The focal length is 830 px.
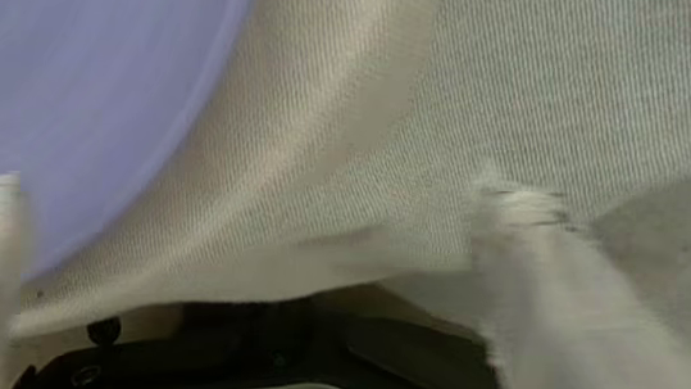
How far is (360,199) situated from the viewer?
0.167 m

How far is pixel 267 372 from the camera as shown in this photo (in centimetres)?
48.0

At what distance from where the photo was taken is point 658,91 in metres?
0.163

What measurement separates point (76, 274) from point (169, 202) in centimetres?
2.8

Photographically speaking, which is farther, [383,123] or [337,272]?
[337,272]

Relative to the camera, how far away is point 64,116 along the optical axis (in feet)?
0.470

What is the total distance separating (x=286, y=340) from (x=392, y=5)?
0.388 metres

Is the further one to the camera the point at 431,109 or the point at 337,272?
the point at 337,272

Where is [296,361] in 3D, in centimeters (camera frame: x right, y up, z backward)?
(-2.9, -9.7, -48.3)

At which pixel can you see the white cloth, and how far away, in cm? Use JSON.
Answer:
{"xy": [518, 12], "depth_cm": 15.2}

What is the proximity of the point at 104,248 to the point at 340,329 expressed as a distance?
361 millimetres

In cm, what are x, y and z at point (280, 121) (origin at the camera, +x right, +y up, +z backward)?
(-1.2, 1.3, -15.2)

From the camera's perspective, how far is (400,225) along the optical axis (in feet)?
0.581

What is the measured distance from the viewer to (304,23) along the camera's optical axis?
14.3 cm

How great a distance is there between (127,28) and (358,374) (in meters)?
0.368

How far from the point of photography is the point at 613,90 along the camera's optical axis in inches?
6.40

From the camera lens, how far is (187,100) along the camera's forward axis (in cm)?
13.4
